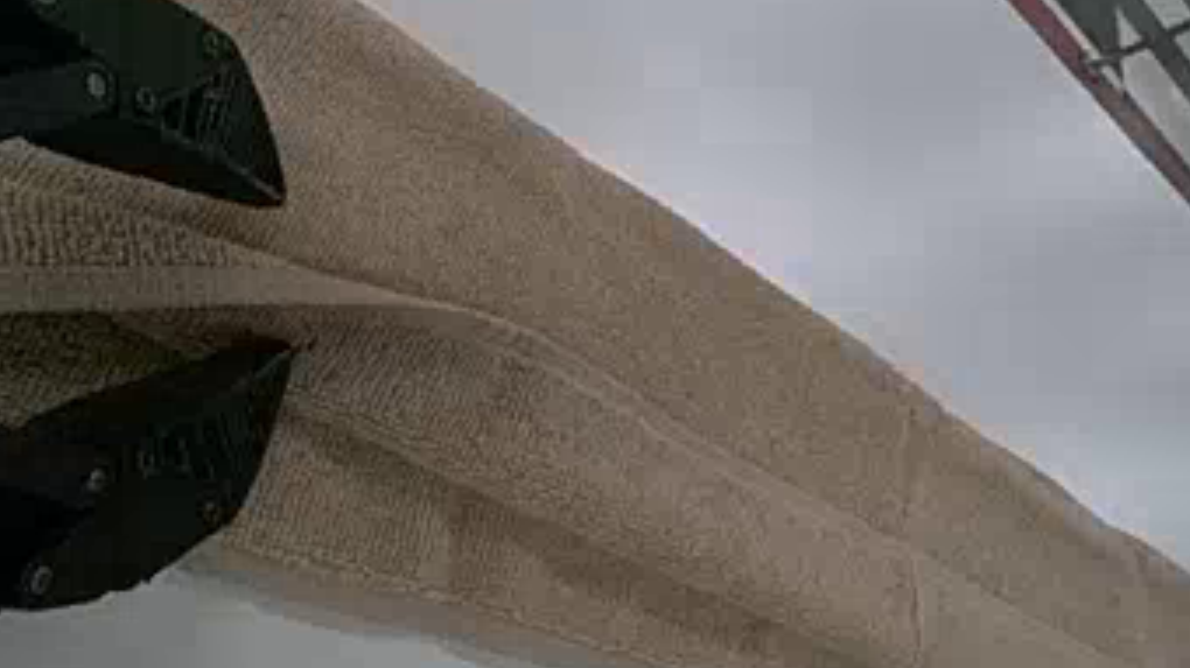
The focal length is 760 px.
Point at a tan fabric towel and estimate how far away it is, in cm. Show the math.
Location: (610, 477)
Opposite edges: (370, 615), (651, 205)
Size in the image = √((651 − 370)² + (615 − 205)²) = 497 px
True size ≈ 16.1 cm
Depth = focal length × true size / size in the image = 760 × 16.1 / 497 = 24.6 cm
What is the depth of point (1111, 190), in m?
0.567
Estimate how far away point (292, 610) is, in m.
0.183
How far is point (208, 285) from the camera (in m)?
0.173
